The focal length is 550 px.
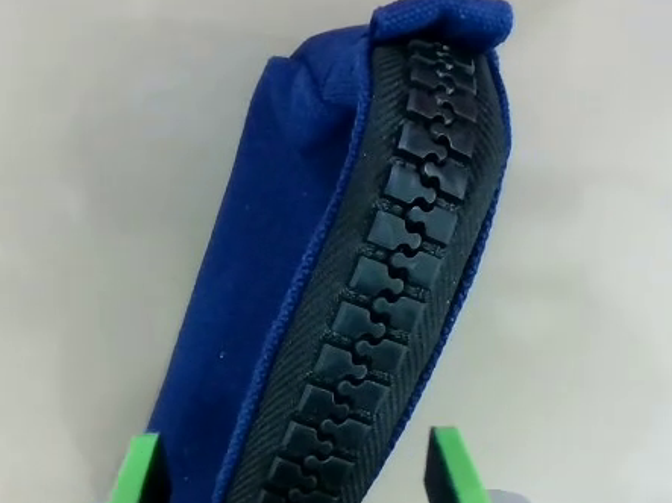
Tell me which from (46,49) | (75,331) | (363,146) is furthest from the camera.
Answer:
(75,331)

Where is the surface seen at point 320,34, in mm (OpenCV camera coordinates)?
(-4, -69, 165)

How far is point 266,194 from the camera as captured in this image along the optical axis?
159 mm

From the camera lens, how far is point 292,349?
0.314 ft

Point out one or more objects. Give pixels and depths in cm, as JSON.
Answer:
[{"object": "navy pouch", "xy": [304, 268], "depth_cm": 9.6}]

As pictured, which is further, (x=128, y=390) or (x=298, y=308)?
(x=128, y=390)

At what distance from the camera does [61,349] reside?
0.19m

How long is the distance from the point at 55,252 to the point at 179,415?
0.242 feet

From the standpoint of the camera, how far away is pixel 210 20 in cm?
16.6

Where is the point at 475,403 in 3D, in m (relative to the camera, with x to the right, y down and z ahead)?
(0.053, 0.056, 0.197)

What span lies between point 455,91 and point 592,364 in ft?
0.47

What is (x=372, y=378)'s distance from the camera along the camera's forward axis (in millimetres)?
95

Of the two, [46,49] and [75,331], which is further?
[75,331]

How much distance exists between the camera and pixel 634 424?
0.20 m

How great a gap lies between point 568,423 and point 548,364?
0.03 metres

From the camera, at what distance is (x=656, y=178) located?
181 mm

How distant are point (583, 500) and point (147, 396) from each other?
19.1 cm

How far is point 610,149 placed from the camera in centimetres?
17.9
